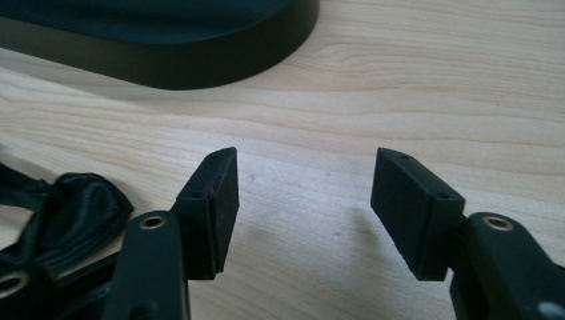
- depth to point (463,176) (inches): 4.9
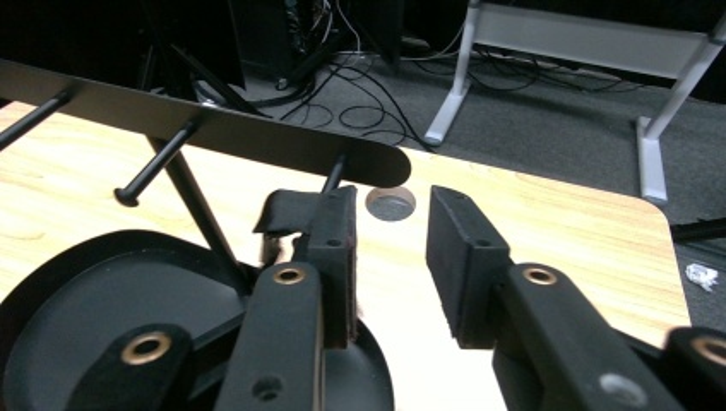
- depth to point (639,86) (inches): 63.9
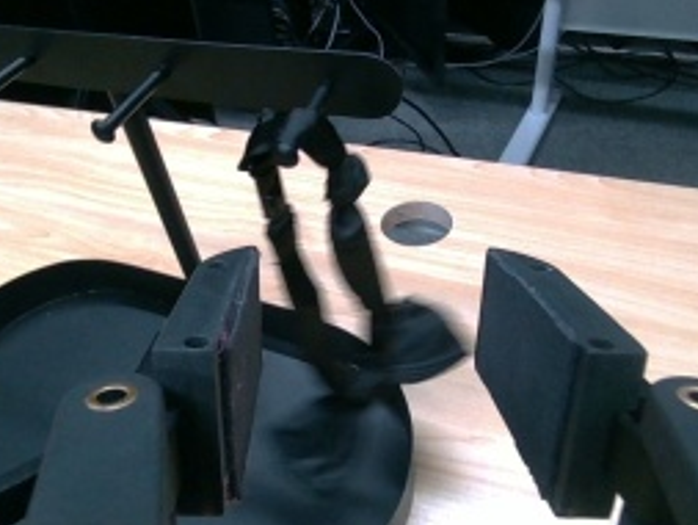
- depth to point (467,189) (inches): 17.6
